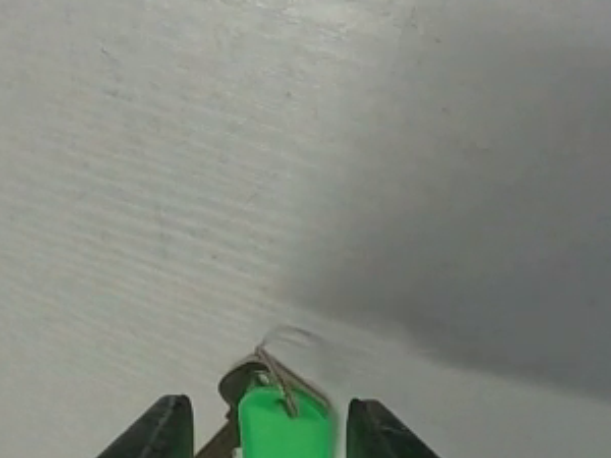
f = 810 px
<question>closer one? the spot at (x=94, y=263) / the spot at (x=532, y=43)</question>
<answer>Going with the spot at (x=532, y=43).</answer>
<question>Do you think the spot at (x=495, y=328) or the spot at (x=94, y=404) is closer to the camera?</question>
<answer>The spot at (x=495, y=328), I think.</answer>
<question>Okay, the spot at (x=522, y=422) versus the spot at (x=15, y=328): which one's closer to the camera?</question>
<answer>The spot at (x=522, y=422) is the nearer one.</answer>
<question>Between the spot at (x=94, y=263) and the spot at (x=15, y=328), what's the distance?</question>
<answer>4.1 centimetres or so.</answer>
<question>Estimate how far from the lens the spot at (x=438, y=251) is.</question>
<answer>Roughly 14.6 centimetres.</answer>
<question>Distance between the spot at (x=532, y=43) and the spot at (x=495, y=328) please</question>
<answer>About 5.4 centimetres, straight-line.</answer>
